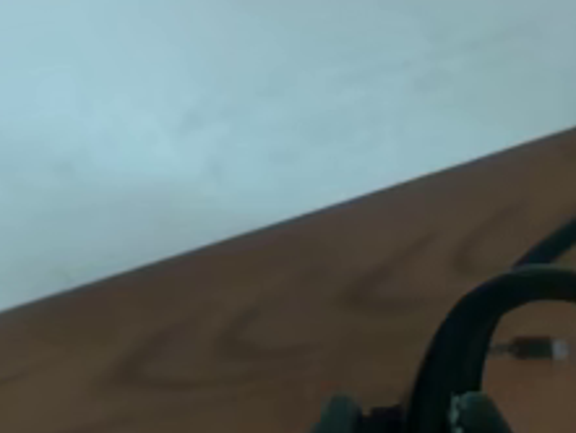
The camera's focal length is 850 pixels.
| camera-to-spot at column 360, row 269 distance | 0.737 meters |
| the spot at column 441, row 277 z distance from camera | 0.720 meters |
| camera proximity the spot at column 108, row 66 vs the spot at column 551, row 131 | The spot at column 108, row 66 |
